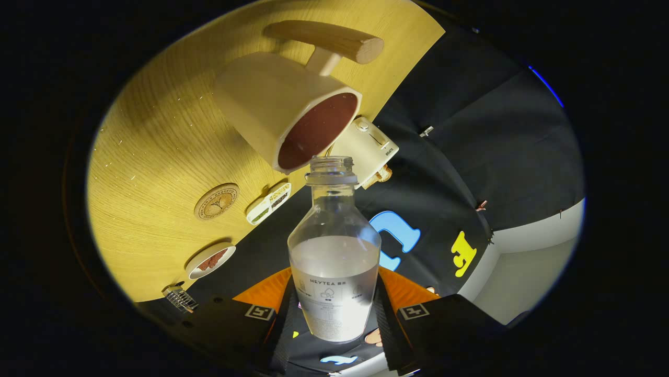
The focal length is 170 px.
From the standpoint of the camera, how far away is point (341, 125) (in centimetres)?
13.6

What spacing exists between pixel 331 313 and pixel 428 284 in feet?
3.368

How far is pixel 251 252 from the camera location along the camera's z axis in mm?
612

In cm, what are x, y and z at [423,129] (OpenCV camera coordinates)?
(56.5, -50.3, 96.9)

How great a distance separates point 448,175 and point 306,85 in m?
1.266

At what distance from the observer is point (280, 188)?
1.330ft

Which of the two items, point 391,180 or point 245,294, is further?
point 391,180

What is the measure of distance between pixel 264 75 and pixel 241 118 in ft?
0.116

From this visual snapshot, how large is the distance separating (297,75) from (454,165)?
1.298 m

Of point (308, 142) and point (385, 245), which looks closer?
point (308, 142)

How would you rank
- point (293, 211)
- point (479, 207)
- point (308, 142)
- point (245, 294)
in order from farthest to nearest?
point (479, 207) → point (293, 211) → point (308, 142) → point (245, 294)

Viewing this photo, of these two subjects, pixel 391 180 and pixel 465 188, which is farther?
pixel 465 188

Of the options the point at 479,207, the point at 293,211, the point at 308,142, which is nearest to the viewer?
the point at 308,142

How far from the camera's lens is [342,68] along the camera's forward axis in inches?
8.39

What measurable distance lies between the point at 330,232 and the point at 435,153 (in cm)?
120.9

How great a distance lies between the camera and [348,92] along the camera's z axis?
84mm

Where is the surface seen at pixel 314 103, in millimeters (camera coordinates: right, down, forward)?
(-11, -49, 69)

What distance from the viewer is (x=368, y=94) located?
0.397m

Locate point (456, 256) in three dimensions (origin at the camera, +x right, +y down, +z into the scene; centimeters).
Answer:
(81.4, 48.8, 91.1)

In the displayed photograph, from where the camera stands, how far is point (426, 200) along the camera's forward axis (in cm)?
95.7

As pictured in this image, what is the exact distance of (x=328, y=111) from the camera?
0.419ft

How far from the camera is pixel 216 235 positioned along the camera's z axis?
0.953 ft

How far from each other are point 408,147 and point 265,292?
112.0 cm
